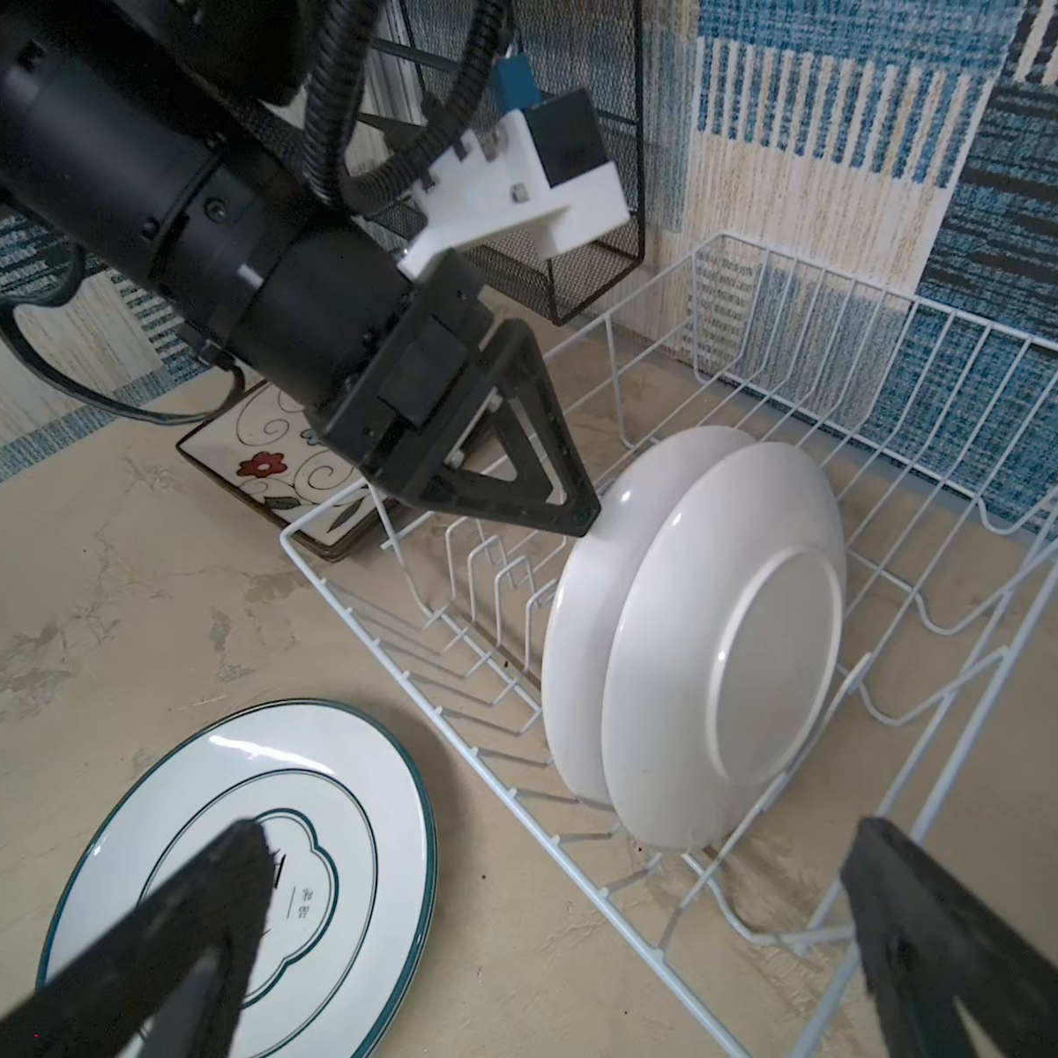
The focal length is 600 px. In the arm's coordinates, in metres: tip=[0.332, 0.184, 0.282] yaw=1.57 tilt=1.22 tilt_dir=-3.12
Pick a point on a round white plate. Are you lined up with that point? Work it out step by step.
Round white plate: pixel (725, 644)
Spot straight below the gripper: (588, 1035)
Error right in the picture ~ 0.064 m
Error up in the picture ~ 0.108 m
Picture right, in the arm's axes = (cos(yaw), sin(yaw)) = (cos(1.57), sin(1.57)) = (0.001, 1.000)
Picture up, in the arm's axes = (-sin(yaw), cos(yaw)) = (-1.000, 0.001)
Move = error right * picture right + error up * picture up = 0.064 * (0.001, 1.000) + 0.108 * (-1.000, 0.001) = (-0.108, 0.064) m
Goal = tip + move = (0.332, 0.184) + (-0.108, 0.064) = (0.224, 0.248) m
Length of the move = sqrt((-0.108)**2 + 0.064**2) = 0.126 m
Lined up (within 0.02 m)? 0.126 >= 0.02, so no
